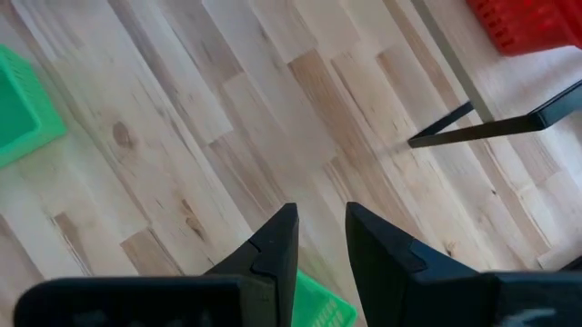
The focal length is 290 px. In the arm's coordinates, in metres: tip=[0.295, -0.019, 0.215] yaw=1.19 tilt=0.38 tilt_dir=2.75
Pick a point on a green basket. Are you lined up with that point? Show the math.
Green basket: at (37, 123)
Where the gripper would land: (304, 185)
Error right in the picture ≈ -0.246 m
Error up in the picture ≈ 0.059 m
Picture right, in the arm's axes = (cos(yaw), sin(yaw)) = (cos(1.19), sin(1.19)) = (0.372, 0.928)
Picture up, in the arm's axes = (-sin(yaw), cos(yaw)) = (-0.928, 0.372)
Move = error right × picture right + error up × picture up = -0.246 × (0.372, 0.928) + 0.059 × (-0.928, 0.372) = (-0.146, -0.206) m
Target = tip + move = (0.295, -0.019) + (-0.146, -0.206) = (0.149, -0.225) m
Distance to move = √((-0.146)² + (-0.206)²) = 0.252 m
Lined up (within 0.02 m)? 0.252 ≥ 0.02, so no
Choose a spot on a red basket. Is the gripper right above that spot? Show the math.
Red basket: at (530, 25)
Where the gripper would land: (304, 185)
Error right in the picture ≈ 0.117 m
Error up in the picture ≈ 0.095 m
Picture right, in the arm's axes = (cos(yaw), sin(yaw)) = (cos(1.19), sin(1.19)) = (0.372, 0.928)
Picture up, in the arm's axes = (-sin(yaw), cos(yaw)) = (-0.928, 0.372)
Move = error right × picture right + error up × picture up = 0.117 × (0.372, 0.928) + 0.095 × (-0.928, 0.372) = (-0.045, 0.144) m
Target = tip + move = (0.295, -0.019) + (-0.045, 0.144) = (0.250, 0.125) m
Distance to move = √((-0.045)² + 0.144²) = 0.151 m
Lined up (within 0.02 m)? 0.151 ≥ 0.02, so no
